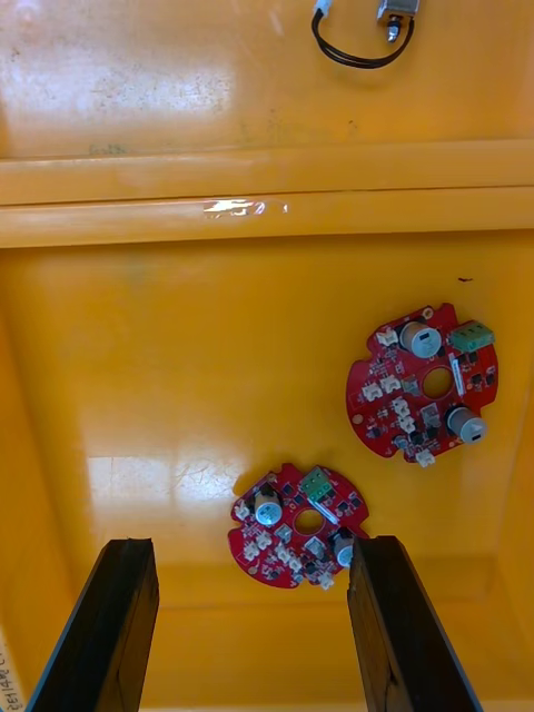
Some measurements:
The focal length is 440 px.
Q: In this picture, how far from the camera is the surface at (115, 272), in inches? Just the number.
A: 9.2
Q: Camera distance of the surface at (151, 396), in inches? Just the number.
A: 10.2
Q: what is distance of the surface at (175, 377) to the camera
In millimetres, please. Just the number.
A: 255
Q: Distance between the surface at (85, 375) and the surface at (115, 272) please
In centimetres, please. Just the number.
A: 6.6
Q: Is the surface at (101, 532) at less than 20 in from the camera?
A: Yes
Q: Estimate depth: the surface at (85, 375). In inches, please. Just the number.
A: 10.1
